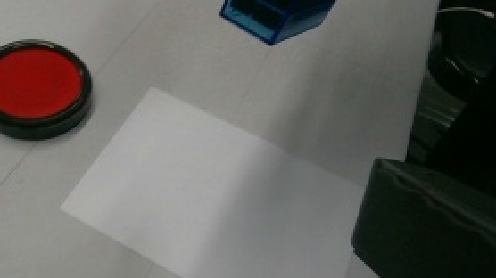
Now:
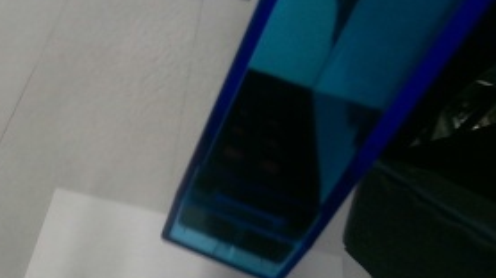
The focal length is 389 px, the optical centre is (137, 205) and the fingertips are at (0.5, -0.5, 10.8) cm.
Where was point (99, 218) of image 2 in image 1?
[178, 113]
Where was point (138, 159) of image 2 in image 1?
[220, 82]
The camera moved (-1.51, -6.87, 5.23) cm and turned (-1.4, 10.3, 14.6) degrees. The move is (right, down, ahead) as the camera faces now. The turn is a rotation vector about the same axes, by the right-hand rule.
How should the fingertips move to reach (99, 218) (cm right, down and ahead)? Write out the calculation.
Same point in image 1: (178, 113)
Lens distortion: small
With the camera's turn undone = (178, 113) rotated by (1.4, -10.3, -14.6) degrees = (83, 104)
Shift in y = 104 - 218 = -114 px
Pixels from centre = 104 - 205 = -101 px
Depth = (focal length * move down - pixels from centre * move ahead) / shift = (389 * (-6.87) - (-101) * 5.23) / (-114) = (-2672.43 - (-528.23)) / (-114) = -2144.2 / (-114) = 18.8 cm
Right of the camera = (x - centre x) * depth / focal length = (99 - 137) * 18.8 / 389 = -1.8 cm
Down from the camera = (y - centre y) * depth / focal length = (218 - 205) * 18.8 / 389 = 0.6 cm
Offset = (right, down, depth) - fingertips = (-1.8, 0.6, 18.8) - (0.5, -0.5, 10.8) = (-2.3, 1.1, 8.0) cm
Would closing now pinch that exact spot? no
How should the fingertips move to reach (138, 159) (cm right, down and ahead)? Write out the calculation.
Same point in image 1: (220, 82)
Lens distortion: small
With the camera's turn undone = (220, 82) rotated by (1.4, -10.3, -14.6) degrees = (116, 65)
Shift in y = 65 - 159 = -94 px
Pixels from centre = 65 - 205 = -140 px
Depth = (focal length * move down - pixels from centre * move ahead) / shift = (389 * (-6.87) - (-140) * 5.23) / (-94) = (-2672.43 - (-732.2)) / (-94) = -1940.23 / (-94) = 20.6 cm
Right of the camera = (x - centre x) * depth / focal length = (138 - 137) * 20.6 / 389 = 0.1 cm
Down from the camera = (y - centre y) * depth / focal length = (159 - 205) * 20.6 / 389 = -2.4 cm
Offset = (right, down, depth) - fingertips = (0.1, -2.4, 20.6) - (0.5, -0.5, 10.8) = (-0.4, -1.9, 9.8) cm
Would closing now pinch that exact spot? no
